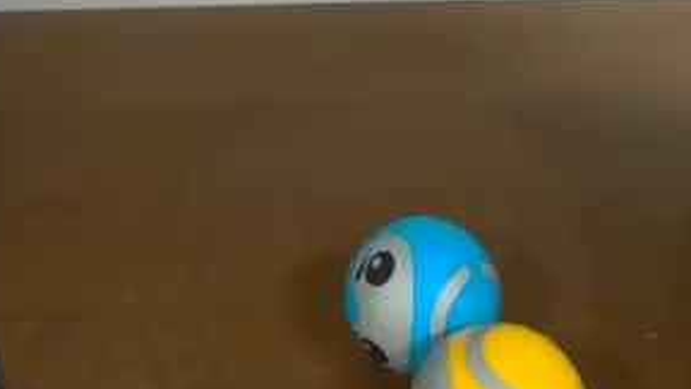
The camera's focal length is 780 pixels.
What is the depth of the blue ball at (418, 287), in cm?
28.9
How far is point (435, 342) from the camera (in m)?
0.274
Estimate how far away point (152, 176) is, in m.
0.429
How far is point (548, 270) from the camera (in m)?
0.355
